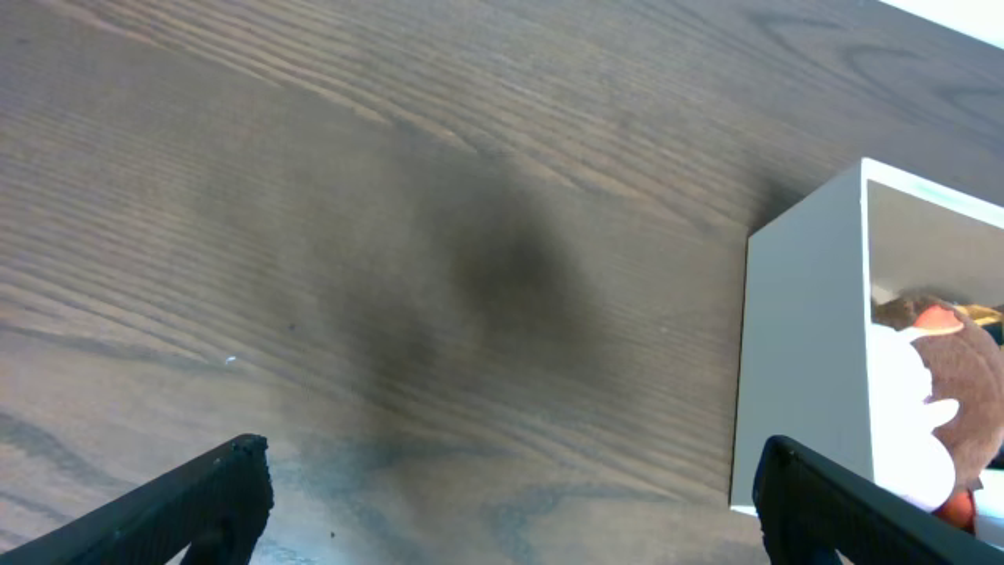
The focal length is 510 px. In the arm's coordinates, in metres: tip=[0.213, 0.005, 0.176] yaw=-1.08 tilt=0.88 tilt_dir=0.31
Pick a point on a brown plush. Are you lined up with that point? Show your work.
Brown plush: pixel (963, 358)
Where the gripper would land if lowered straight down: (425, 486)
Error right in the image ≈ 0.258 m
Error up in the image ≈ 0.060 m
Image right, in the arm's axes = (cos(yaw), sin(yaw)) = (cos(-1.08), sin(-1.08)) = (0.471, -0.882)
Image up, in the arm's axes = (-sin(yaw), cos(yaw)) = (0.882, 0.471)
Move = error right * image right + error up * image up = 0.258 * (0.471, -0.882) + 0.060 * (0.882, 0.471) = (0.174, -0.199) m
Goal = tip + move = (0.213, 0.005) + (0.174, -0.199) = (0.387, -0.194) m
Length of the move = sqrt(0.174^2 + (-0.199)^2) = 0.264 m
Lined up (within 0.02 m)? 0.264 >= 0.02, so no
